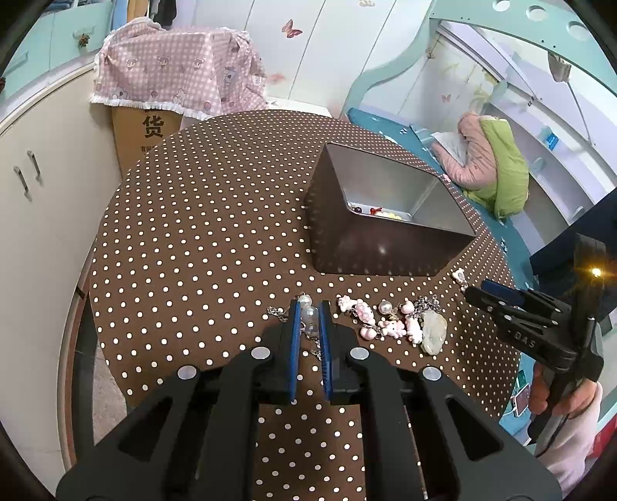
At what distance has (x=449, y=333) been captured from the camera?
0.191 m

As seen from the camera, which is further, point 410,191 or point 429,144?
point 429,144

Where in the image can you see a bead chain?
(308, 315)

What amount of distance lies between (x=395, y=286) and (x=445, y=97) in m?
1.885

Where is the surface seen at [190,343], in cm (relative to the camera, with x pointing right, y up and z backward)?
(-7.6, -6.1, -13.0)

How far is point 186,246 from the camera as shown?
0.172 metres

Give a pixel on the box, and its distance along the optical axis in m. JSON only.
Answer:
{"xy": [370, 246], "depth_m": 0.172}

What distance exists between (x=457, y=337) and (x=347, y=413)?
0.139 meters

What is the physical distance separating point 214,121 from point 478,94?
2078mm

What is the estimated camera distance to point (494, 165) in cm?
96.6

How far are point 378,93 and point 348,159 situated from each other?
1.551 meters

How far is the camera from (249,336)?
14.5 centimetres

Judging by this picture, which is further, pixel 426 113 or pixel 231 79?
pixel 426 113

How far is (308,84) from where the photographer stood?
4.201 ft

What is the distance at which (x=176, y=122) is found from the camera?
72.2 cm

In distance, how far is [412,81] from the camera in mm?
1244

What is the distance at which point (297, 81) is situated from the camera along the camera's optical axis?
1254mm

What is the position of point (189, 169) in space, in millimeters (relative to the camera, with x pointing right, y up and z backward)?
(-131, 87, -228)

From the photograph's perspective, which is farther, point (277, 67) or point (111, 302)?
point (277, 67)
